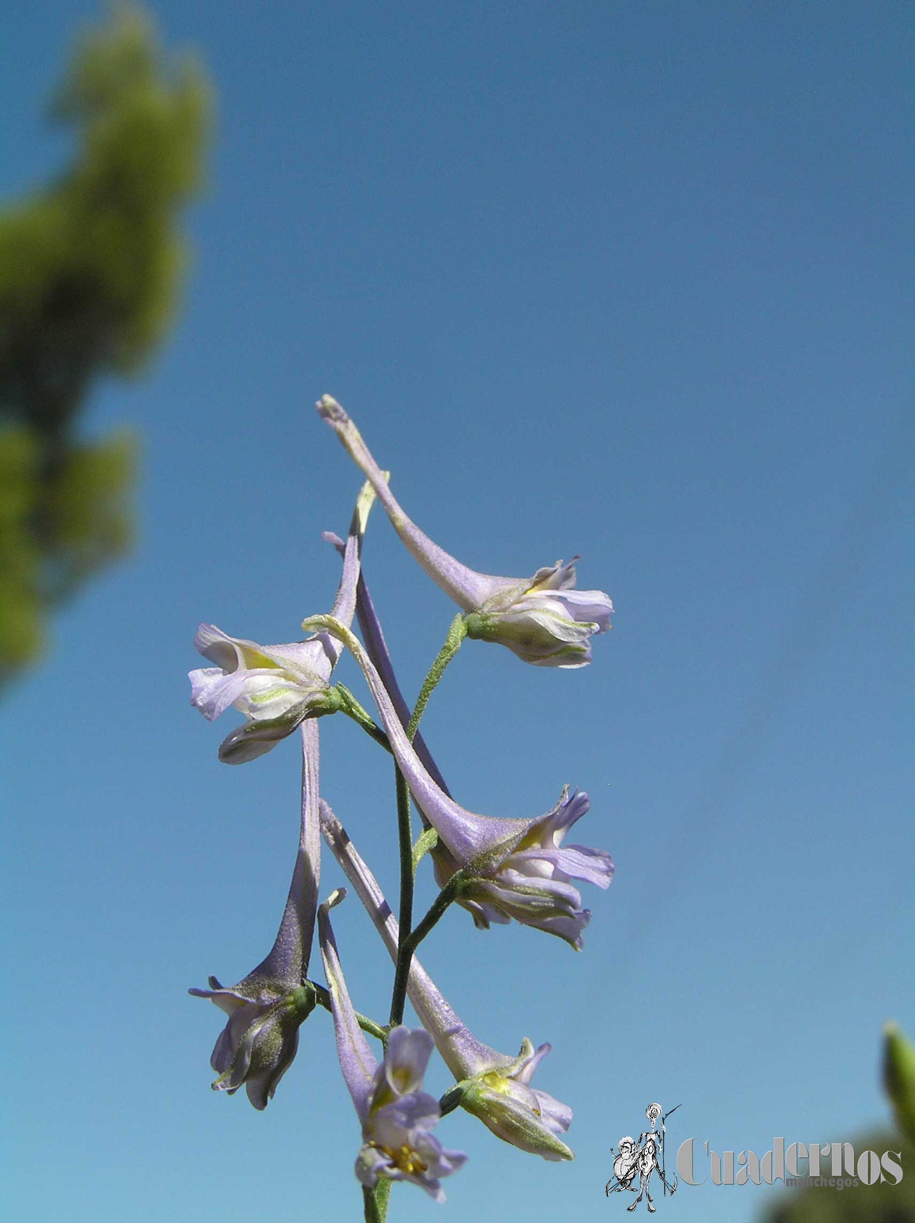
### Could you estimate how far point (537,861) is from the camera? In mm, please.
118 millimetres

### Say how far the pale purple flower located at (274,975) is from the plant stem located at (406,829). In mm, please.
18 millimetres

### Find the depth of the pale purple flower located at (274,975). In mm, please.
124 millimetres

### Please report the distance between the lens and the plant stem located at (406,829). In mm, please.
129 millimetres

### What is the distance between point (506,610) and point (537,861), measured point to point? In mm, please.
28 millimetres

